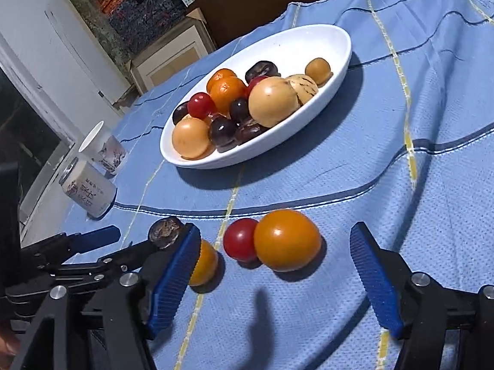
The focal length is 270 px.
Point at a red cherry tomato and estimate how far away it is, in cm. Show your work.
Location: (241, 239)
Opposite edges: (240, 262), (241, 218)
Size in the image = √((241 − 240)² + (262 − 218)²) = 44 px
True size ≈ 2.9 cm
Distance = focal length × true size / size in the image = 270 × 2.9 / 44 = 17.8 cm
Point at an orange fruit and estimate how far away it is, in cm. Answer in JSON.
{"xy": [286, 240], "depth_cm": 13.9}
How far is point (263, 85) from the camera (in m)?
0.205
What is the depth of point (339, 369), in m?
0.101
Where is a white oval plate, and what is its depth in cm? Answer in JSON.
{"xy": [335, 47], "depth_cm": 28.4}
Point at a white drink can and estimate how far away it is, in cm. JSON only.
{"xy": [87, 191], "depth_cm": 32.2}
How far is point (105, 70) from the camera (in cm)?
136.7
